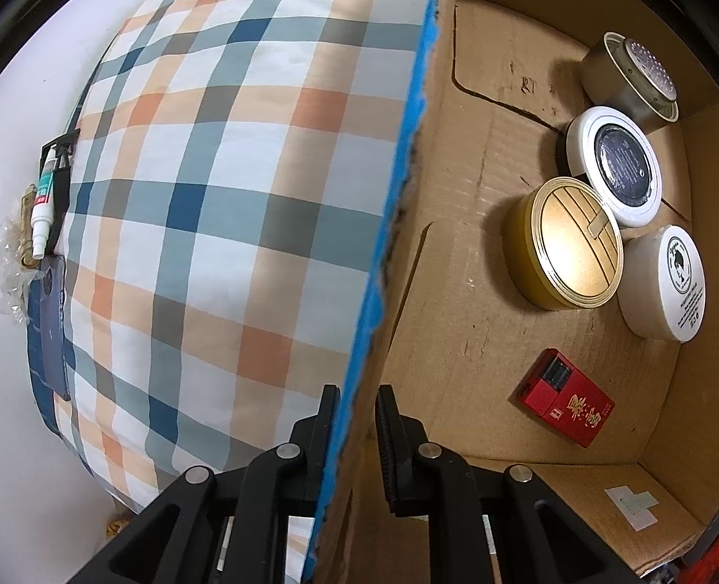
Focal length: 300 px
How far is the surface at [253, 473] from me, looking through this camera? approx. 6.2 cm
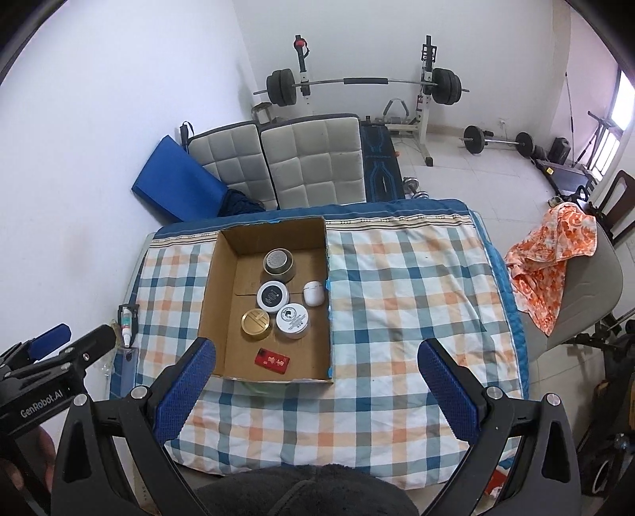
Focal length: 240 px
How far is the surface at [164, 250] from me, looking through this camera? approx. 69.9 cm
